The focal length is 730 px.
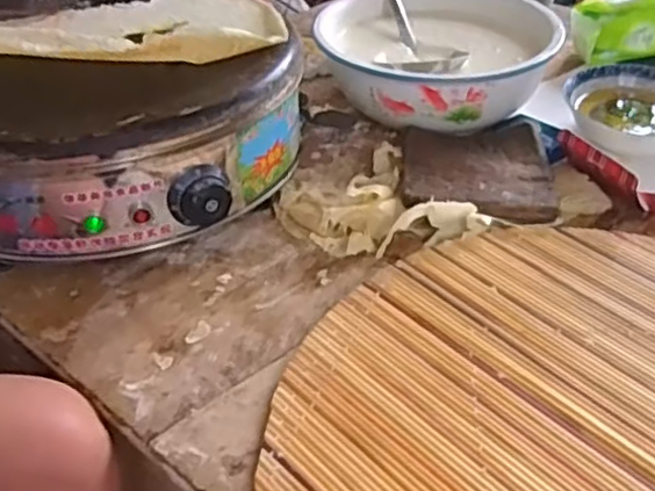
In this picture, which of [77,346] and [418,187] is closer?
[77,346]

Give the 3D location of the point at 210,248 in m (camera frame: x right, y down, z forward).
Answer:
(-0.106, 0.001, 0.709)

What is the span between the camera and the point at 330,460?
0.501 m

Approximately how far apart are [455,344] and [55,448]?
0.282 m

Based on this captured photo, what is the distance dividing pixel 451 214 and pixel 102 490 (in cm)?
35.1

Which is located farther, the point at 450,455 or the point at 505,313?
the point at 505,313

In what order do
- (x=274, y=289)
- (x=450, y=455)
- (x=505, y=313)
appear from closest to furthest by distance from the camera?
(x=450, y=455)
(x=505, y=313)
(x=274, y=289)

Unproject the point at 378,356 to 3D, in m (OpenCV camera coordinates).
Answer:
(0.041, 0.084, 0.570)

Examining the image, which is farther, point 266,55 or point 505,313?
point 266,55

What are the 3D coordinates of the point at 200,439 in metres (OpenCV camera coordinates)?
(-0.085, 0.133, 0.539)

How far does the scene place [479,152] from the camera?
76.8 centimetres

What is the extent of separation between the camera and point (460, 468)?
1.592 ft

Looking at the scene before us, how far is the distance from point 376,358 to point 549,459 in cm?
14.9

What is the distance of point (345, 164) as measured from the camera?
2.671 ft

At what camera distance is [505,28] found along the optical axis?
35.73 inches

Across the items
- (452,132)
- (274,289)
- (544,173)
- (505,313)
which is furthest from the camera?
(452,132)

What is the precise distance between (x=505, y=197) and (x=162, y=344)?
1.088ft

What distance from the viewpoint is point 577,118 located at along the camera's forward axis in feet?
2.696

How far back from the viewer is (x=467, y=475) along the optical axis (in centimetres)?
48.1

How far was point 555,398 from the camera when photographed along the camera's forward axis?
1.712 ft

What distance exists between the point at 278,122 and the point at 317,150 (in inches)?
5.93

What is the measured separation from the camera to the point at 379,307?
0.608 m

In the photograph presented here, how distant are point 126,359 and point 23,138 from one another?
0.614ft
